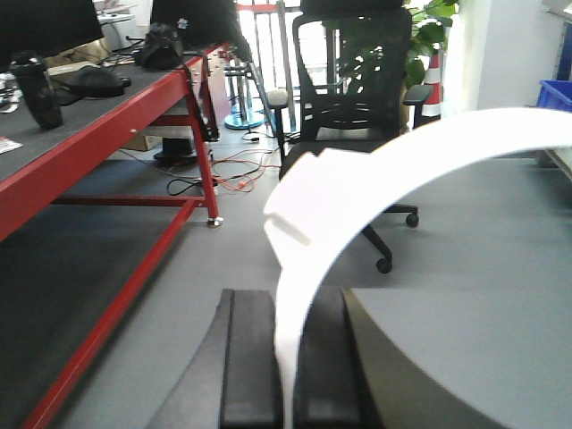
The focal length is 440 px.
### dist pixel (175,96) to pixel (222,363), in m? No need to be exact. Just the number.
1.81

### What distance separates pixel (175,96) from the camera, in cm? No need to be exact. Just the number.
178

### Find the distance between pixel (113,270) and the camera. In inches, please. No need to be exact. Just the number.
76

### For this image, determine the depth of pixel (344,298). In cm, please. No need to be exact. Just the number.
10

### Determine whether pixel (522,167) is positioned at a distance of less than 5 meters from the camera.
yes

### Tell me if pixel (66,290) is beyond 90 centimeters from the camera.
yes

